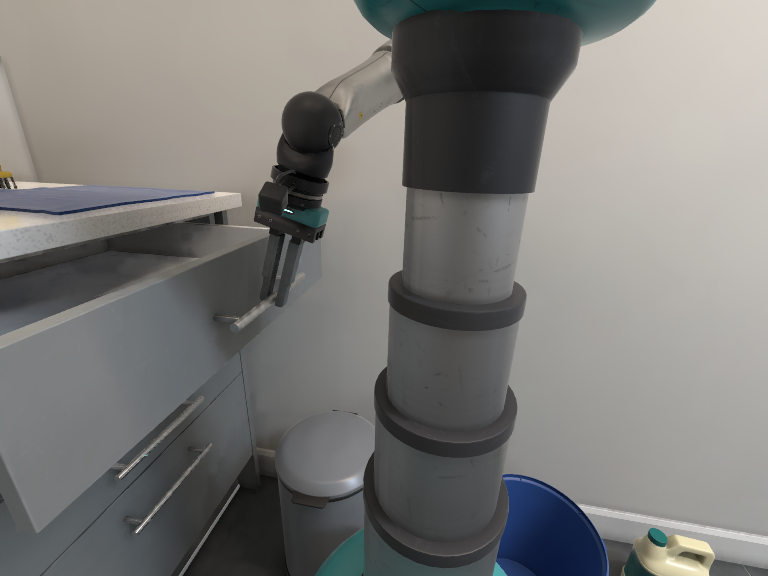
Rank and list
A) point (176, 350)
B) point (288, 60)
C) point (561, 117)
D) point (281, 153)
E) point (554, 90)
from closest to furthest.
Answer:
point (554, 90) < point (176, 350) < point (281, 153) < point (561, 117) < point (288, 60)

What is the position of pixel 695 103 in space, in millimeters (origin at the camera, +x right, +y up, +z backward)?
(566, 335, -632)

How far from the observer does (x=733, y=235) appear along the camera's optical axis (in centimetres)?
69.2

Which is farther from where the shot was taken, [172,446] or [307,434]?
[307,434]

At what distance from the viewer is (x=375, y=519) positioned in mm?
347

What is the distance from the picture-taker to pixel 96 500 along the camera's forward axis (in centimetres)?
55.1

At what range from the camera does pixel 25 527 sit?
9.79 inches

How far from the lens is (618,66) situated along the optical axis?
633 millimetres

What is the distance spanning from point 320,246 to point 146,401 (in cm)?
49.0

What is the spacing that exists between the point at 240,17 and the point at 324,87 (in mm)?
489

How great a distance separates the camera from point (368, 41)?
68.9 centimetres

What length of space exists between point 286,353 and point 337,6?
817 mm

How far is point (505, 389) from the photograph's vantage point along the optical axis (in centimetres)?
30.6

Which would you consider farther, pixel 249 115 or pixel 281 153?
pixel 249 115

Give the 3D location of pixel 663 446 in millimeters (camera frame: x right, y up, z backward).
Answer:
(703, -399, -875)

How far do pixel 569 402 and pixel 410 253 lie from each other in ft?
2.671

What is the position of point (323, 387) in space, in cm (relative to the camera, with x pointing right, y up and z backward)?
(-17.4, -28.7, -100.1)

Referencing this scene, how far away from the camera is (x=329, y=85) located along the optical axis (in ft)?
1.364

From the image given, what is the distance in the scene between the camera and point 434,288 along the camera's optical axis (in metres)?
0.267

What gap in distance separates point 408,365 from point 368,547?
244mm

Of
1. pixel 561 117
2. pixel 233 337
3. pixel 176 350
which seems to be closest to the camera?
pixel 176 350

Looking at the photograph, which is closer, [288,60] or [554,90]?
[554,90]

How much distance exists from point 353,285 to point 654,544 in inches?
35.86
